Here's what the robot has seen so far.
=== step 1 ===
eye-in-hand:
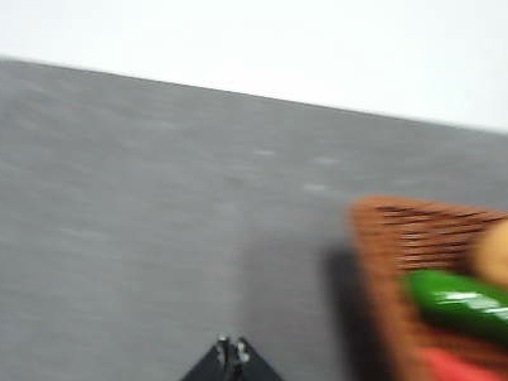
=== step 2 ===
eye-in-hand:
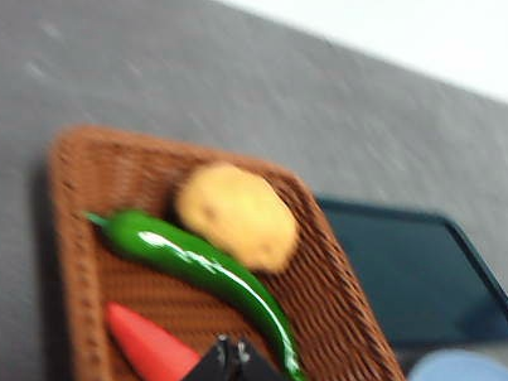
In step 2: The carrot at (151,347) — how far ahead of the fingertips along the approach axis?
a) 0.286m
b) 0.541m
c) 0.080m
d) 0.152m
d
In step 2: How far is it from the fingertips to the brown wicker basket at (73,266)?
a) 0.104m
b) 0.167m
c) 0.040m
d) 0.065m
b
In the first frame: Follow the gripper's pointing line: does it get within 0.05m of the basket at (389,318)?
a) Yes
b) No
b
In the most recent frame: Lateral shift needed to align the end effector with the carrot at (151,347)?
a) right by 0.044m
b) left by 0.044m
b
